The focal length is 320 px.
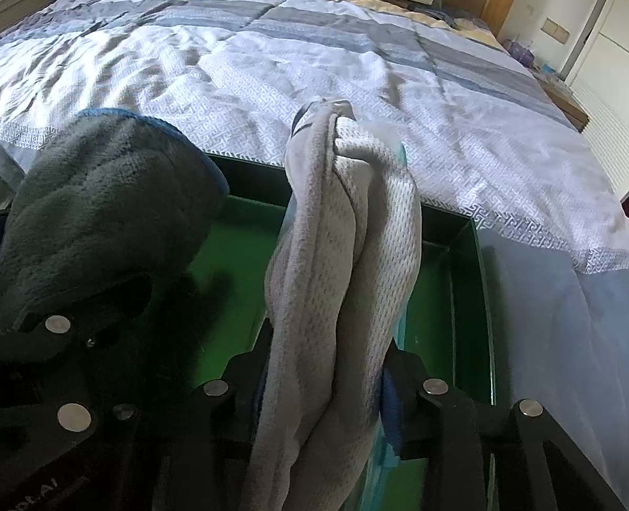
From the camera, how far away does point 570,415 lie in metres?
0.148

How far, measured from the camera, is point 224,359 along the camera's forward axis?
5.87 inches

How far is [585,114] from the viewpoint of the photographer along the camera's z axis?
959 mm

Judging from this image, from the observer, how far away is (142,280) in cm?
10.0

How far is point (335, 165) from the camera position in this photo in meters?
0.098

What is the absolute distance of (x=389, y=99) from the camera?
0.320 m

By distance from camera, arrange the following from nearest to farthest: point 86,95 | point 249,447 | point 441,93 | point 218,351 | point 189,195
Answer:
point 249,447
point 189,195
point 218,351
point 86,95
point 441,93

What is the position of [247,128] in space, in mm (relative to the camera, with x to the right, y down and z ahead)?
(-54, -102, 245)

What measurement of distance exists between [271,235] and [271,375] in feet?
0.408

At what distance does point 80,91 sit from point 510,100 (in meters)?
0.626

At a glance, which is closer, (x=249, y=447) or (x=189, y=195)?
(x=249, y=447)

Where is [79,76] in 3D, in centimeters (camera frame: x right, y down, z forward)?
(-28.8, -21.3, 27.0)

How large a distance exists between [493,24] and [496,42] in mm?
460

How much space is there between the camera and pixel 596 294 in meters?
0.217

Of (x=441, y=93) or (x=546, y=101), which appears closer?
(x=441, y=93)

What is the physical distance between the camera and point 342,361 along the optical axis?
9.3 cm

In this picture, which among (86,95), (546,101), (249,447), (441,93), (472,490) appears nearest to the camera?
(472,490)

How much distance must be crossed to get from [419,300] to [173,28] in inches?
20.50

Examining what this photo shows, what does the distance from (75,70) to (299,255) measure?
1.422 feet

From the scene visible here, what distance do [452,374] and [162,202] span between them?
0.166 metres

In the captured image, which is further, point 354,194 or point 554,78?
point 554,78

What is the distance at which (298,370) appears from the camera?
0.083 metres

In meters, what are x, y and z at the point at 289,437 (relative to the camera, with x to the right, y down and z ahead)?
(-0.007, 0.048, 0.076)
